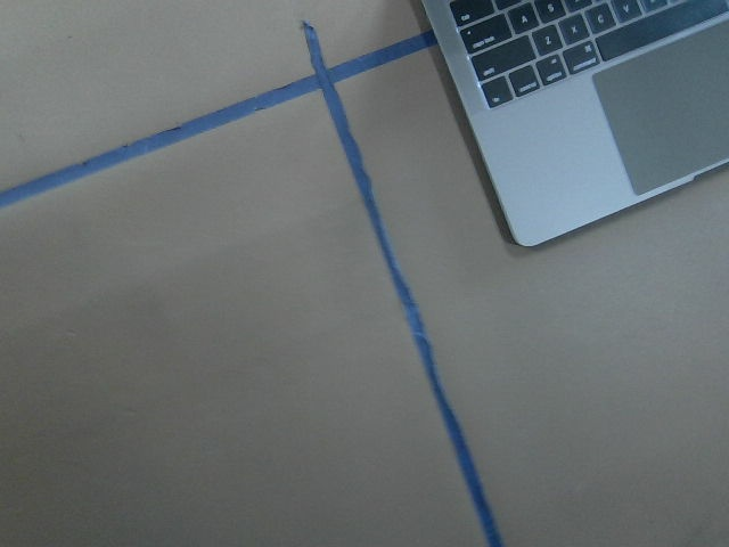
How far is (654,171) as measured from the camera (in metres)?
0.355

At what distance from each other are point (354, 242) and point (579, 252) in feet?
0.497

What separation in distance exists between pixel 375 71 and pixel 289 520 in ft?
0.997

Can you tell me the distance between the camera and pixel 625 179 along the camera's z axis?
353 mm

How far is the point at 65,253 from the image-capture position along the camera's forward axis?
1.132ft

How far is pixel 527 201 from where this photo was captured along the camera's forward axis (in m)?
0.350

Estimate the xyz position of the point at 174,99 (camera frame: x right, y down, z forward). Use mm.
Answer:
(-124, -115, 345)

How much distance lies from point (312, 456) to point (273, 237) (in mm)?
148

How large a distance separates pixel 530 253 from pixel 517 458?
139 millimetres

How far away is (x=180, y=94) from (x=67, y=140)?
0.079 m

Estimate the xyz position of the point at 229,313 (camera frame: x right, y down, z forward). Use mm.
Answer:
(-89, 25, 350)

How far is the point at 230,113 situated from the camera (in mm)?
347

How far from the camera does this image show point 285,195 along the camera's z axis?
0.349 meters

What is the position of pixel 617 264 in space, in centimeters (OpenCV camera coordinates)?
(17.1, -0.8, 35.8)

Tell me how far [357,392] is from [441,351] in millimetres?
63

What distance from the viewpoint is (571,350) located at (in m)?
0.359

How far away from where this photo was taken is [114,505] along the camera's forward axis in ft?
1.150

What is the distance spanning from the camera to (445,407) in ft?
1.171
